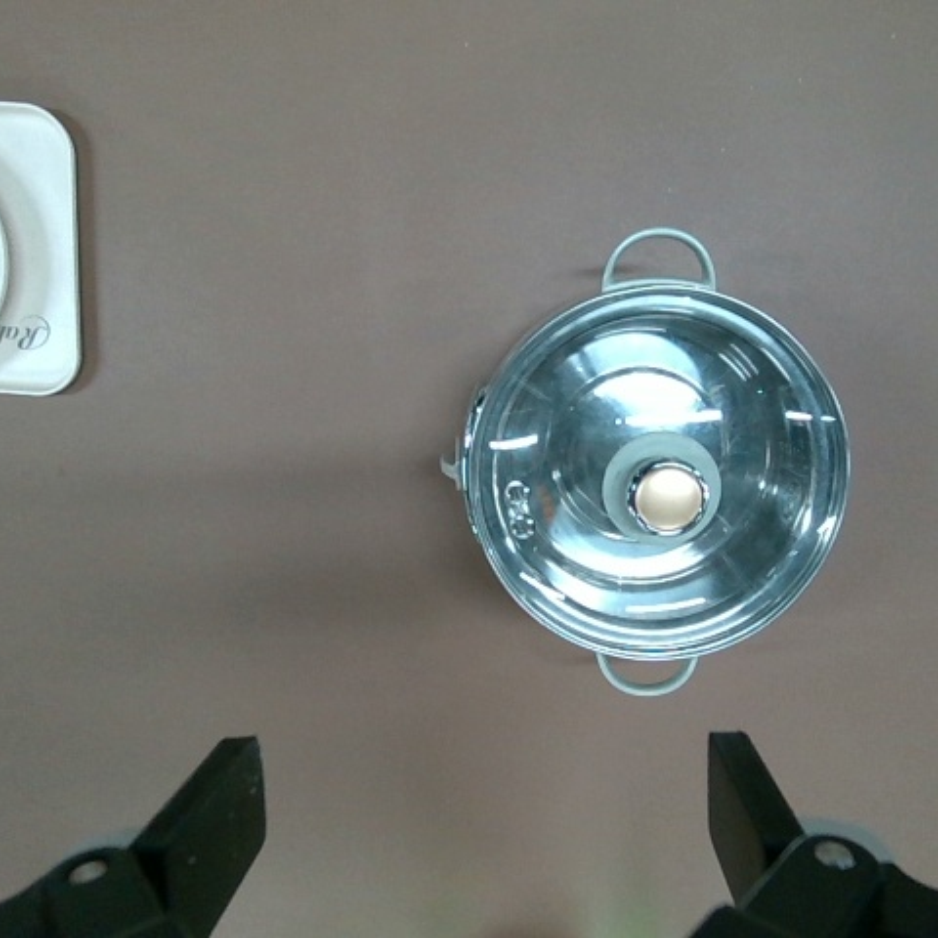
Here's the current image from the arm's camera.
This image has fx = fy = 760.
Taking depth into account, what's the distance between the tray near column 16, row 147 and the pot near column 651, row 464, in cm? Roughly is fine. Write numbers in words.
Fifty-four centimetres.

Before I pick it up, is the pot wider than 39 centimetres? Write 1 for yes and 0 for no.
0

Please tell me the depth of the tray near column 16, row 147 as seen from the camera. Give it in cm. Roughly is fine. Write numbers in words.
Fifty-seven centimetres.

